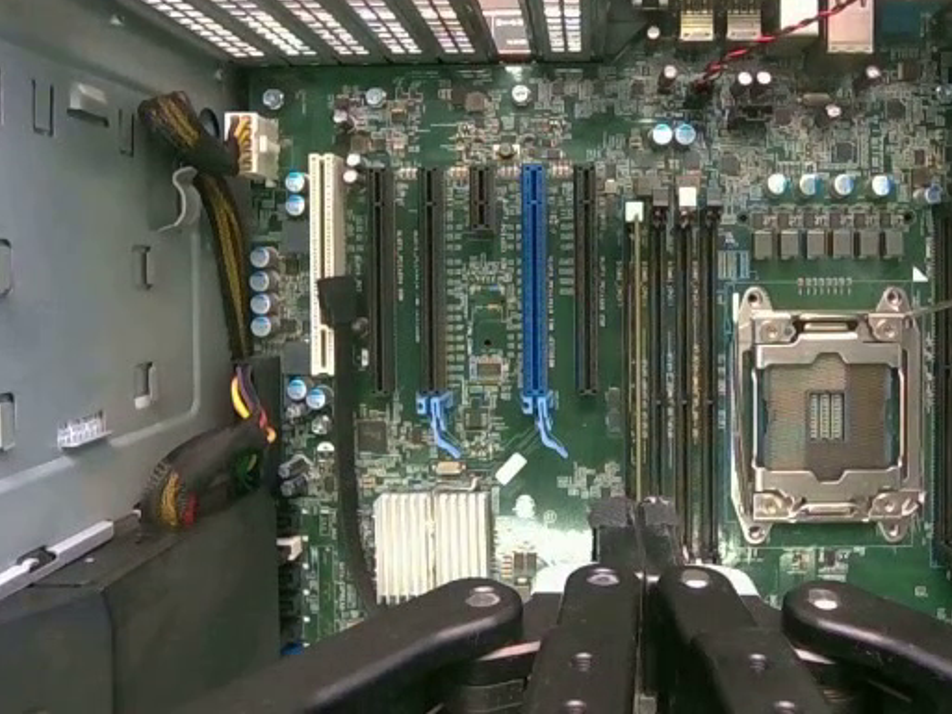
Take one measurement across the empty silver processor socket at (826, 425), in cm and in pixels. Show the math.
Physical size ~ 8.4 cm
Endpoints: (825, 313), (828, 522)
Apparent size = sqrt((828 - 825)**2 + (522 - 313)**2) = 209 px
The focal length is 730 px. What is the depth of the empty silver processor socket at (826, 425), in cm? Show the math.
Distance = focal length * physical size / apparent size = 730 * 8.4 / 209 = 29.3 cm
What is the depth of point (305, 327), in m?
0.295
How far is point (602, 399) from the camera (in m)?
0.295
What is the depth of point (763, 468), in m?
0.290
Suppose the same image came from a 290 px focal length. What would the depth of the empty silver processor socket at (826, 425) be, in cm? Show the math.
Distance = focal length * physical size / apparent size = 290 * 8.4 / 209 = 11.7 cm
